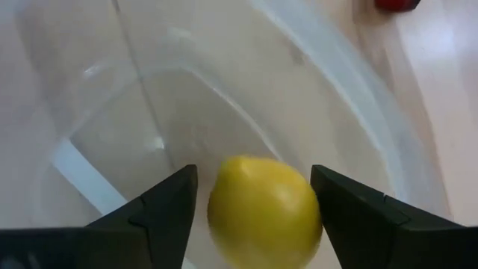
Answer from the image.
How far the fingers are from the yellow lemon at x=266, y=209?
Close to 1.1 inches.

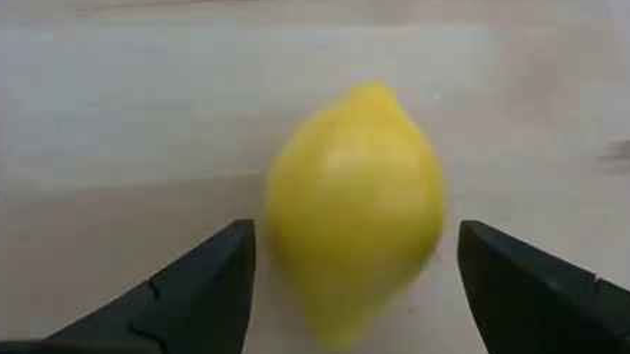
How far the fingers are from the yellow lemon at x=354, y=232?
Close to 0.3 inches.

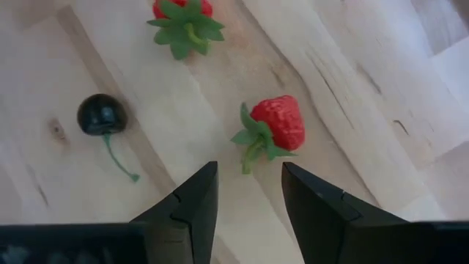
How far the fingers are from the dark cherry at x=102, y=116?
Close to 3.6 inches.

